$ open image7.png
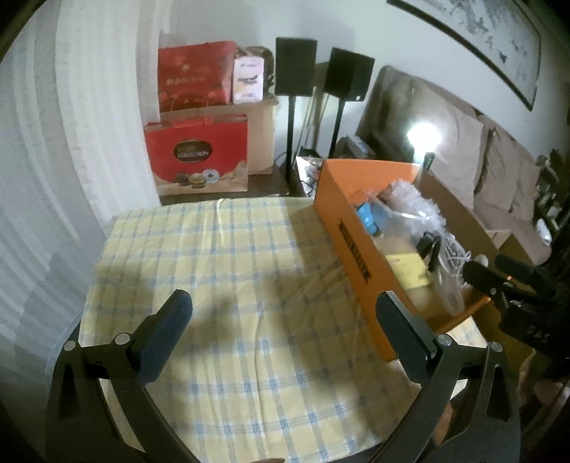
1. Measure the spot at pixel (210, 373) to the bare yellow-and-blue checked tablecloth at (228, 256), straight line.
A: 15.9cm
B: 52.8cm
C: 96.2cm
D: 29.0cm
A: 15.9cm
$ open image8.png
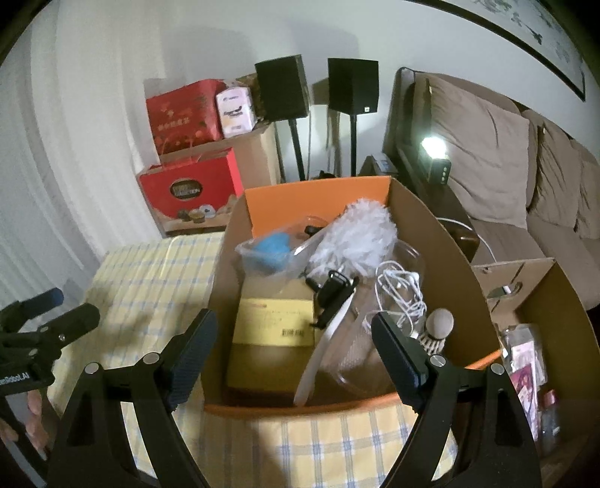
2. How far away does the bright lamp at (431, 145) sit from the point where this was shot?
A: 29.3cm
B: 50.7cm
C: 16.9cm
B: 50.7cm
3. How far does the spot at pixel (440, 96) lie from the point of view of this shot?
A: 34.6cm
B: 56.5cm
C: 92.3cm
B: 56.5cm
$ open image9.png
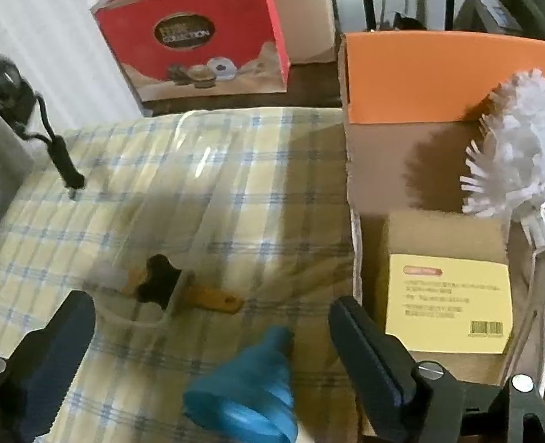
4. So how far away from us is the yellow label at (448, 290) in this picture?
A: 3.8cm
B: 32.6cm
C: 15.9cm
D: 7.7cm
C: 15.9cm
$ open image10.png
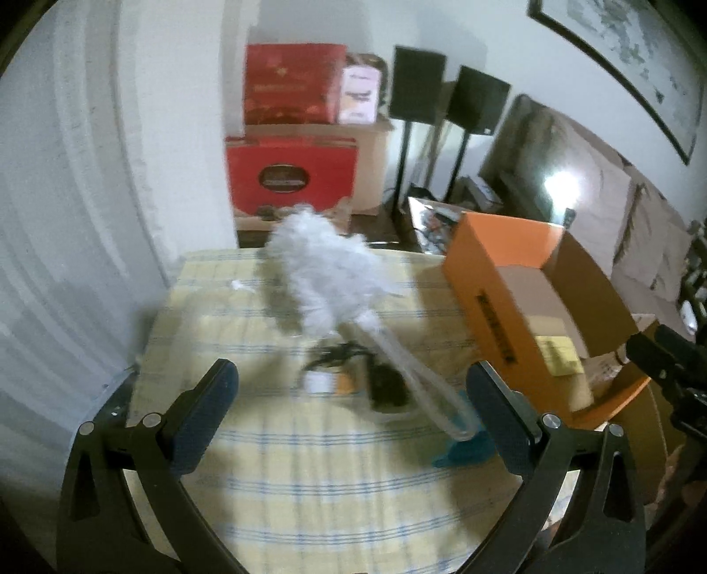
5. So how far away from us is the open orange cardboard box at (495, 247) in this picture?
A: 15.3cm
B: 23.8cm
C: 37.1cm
C: 37.1cm
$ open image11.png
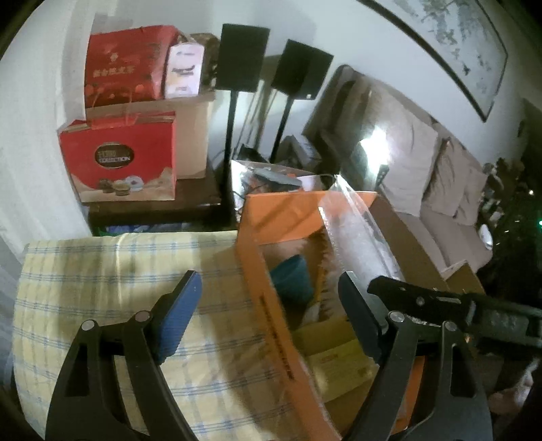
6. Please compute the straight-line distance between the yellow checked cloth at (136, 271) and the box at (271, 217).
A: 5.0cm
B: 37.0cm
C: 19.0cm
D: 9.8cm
C: 19.0cm
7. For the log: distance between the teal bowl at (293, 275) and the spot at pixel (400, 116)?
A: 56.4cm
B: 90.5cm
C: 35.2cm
B: 90.5cm
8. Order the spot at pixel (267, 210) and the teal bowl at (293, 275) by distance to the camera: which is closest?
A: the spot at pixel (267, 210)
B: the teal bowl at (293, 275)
B: the teal bowl at (293, 275)
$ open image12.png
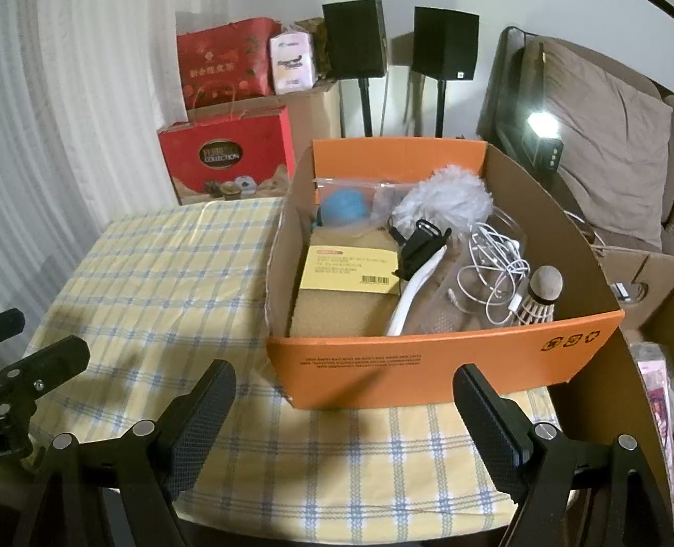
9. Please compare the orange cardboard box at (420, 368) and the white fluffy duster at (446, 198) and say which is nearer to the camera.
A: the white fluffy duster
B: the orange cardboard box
B: the orange cardboard box
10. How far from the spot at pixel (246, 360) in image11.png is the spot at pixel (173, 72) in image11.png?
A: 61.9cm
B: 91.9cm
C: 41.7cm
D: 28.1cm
A: 61.9cm
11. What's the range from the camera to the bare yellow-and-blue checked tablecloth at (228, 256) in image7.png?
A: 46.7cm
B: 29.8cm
B: 29.8cm
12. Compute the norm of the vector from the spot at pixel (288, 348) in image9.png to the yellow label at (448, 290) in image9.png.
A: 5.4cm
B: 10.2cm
B: 10.2cm
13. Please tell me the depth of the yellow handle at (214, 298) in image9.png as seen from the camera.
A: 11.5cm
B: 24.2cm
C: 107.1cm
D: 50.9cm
B: 24.2cm
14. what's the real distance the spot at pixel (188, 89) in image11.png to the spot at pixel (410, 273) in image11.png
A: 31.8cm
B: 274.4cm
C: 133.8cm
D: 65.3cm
D: 65.3cm
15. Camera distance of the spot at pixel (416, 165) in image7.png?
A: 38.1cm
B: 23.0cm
A: 38.1cm
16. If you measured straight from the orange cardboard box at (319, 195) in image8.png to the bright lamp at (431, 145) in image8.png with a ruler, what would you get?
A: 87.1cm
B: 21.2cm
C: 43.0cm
C: 43.0cm
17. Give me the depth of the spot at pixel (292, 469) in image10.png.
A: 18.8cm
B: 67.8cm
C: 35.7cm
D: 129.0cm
A: 18.8cm
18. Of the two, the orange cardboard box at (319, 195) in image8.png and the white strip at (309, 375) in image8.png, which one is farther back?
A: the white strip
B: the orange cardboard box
B: the orange cardboard box
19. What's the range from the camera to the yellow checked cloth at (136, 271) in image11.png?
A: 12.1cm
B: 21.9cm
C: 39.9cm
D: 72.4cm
B: 21.9cm
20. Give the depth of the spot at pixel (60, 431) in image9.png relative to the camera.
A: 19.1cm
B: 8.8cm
A: 19.1cm
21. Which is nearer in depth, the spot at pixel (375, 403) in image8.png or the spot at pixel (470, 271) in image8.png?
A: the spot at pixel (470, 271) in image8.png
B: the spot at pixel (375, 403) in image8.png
B: the spot at pixel (375, 403) in image8.png
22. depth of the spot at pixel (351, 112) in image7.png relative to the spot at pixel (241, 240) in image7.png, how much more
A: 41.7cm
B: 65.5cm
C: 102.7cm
B: 65.5cm
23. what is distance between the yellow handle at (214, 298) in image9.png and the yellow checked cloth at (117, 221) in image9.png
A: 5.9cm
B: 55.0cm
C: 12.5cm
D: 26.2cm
C: 12.5cm
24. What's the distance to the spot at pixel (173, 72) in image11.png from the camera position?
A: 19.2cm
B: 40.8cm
B: 40.8cm
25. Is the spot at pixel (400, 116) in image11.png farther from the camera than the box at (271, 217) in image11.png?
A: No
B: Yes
B: Yes
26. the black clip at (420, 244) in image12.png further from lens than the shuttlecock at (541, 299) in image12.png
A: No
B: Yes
B: Yes
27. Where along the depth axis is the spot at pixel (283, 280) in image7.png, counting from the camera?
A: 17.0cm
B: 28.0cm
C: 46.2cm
B: 28.0cm
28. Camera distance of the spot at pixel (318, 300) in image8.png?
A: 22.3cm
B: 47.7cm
A: 22.3cm
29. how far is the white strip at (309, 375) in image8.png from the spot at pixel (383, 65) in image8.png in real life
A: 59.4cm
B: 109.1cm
B: 109.1cm
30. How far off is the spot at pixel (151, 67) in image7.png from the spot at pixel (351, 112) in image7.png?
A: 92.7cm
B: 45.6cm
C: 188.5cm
A: 92.7cm
